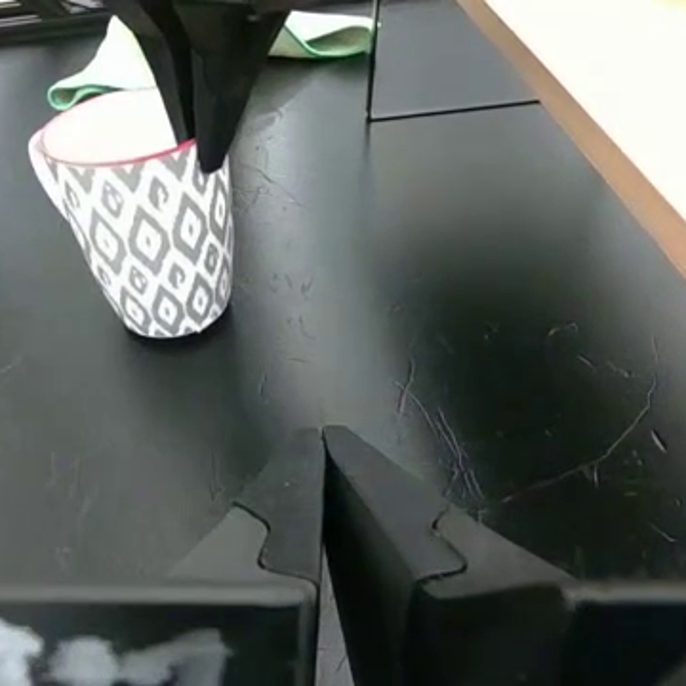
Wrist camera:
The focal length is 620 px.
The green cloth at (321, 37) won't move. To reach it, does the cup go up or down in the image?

up

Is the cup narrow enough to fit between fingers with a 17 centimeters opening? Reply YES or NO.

YES

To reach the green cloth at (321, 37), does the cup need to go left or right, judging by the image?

right

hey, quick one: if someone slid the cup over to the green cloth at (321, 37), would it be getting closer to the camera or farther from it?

farther

